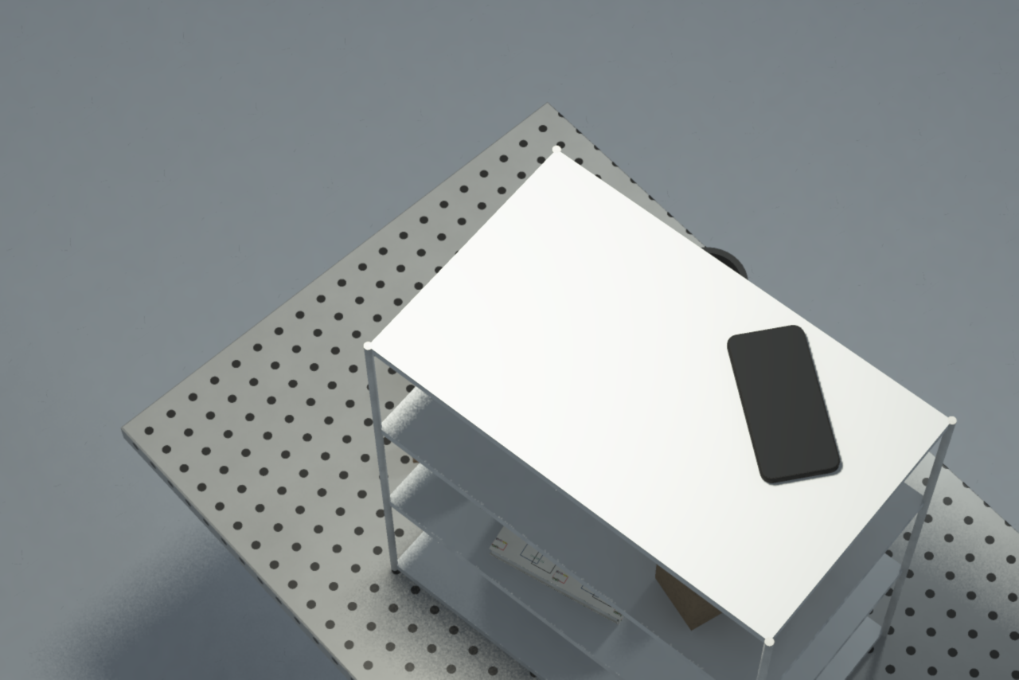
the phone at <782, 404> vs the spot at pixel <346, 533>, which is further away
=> the spot at pixel <346, 533>
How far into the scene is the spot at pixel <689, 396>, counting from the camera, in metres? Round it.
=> 2.3 m
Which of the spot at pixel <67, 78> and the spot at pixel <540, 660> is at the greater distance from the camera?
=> the spot at pixel <67, 78>
